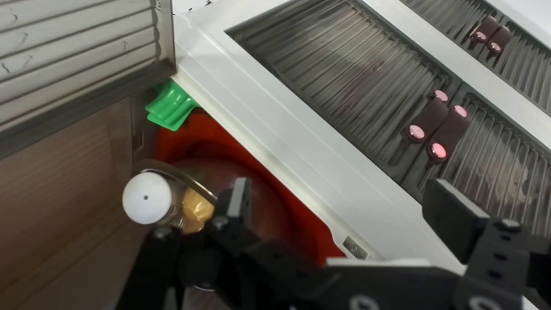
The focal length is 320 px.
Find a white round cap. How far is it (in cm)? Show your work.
Location: (148, 193)
Opposite edges: (128, 216), (165, 179)
Apparent size = sqrt((165 - 128)^2 + (216 - 179)^2) = 52 px
True size: about 4.5 cm
Distance from the camera = focal length * true size / apparent size = 320 * 4.5 / 52 = 27.7 cm
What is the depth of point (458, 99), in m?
0.347
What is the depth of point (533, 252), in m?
0.110
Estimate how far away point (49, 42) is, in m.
0.163
